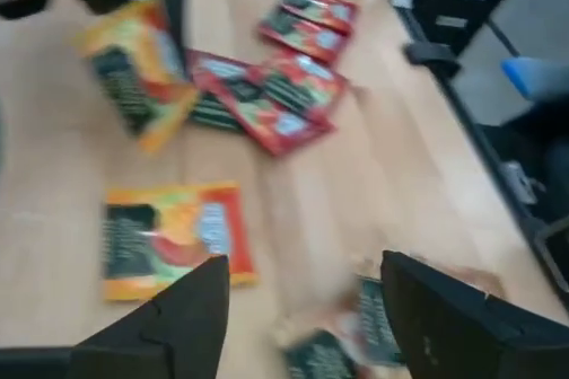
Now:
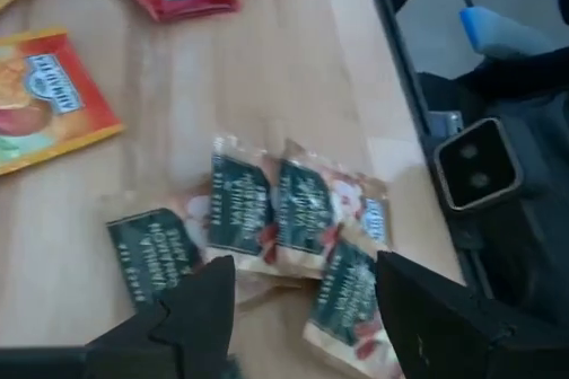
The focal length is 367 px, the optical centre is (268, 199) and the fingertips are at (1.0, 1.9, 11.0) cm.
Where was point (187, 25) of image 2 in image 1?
[298, 150]
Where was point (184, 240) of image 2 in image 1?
[343, 357]
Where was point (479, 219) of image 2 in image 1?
out of view
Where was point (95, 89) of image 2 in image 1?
[241, 235]
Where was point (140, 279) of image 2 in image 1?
out of view
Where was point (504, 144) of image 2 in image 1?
out of view
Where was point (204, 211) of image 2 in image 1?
[354, 328]
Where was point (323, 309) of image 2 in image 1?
out of view
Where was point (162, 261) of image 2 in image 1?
[328, 378]
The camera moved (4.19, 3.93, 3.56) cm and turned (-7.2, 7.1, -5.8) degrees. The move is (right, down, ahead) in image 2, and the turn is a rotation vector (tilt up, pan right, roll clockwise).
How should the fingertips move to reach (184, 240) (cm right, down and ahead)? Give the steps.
In image 1: (343, 357)
Lens distortion: small
With the camera's turn undone = (343, 357) rotated by (7.2, -7.1, 5.8) degrees = (281, 307)
Parallax in x = 281 - 184 = 97 px
Pixels from centre = 281 - 268 = 13 px
Depth = (focal length * move right - pixels from centre * move ahead) / parallax = (367 * 4.19 - 13 * 3.56) / 97 = (1537.73 - 46.28) / 97 = 1491.45 / 97 = 15.4 cm
Right of the camera = (x - centre x) * depth / focal length = (184 - 268) * 15.4 / 367 = -3.5 cm
Down from the camera = (y - centre y) * depth / focal length = (240 - 199) * 15.4 / 367 = 1.7 cm
From the fingertips = (right, down, depth) - fingertips = (-3.5, 1.7, 15.4) - (1.0, 1.9, 11.0) = (-4.5, -0.2, 4.4) cm
Would closing now pinch that exact spot? no
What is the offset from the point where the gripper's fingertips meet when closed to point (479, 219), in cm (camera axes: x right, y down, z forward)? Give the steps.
In image 1: out of view, so can't triangulate
Depth by eye ≈ 20.7 cm
Right of the camera = (x - centre x) * depth / focal length = (479 - 268) * 20.7 / 367 = 11.9 cm
Down from the camera = (y - centre y) * depth / focal length = (219 - 199) * 20.7 / 367 = 1.1 cm
From the fingertips = (right, down, depth) - fingertips = (11.9, 1.1, 20.7) - (1.0, 1.9, 11.0) = (10.9, -0.8, 9.7) cm
Would closing now pinch that exact spot? no
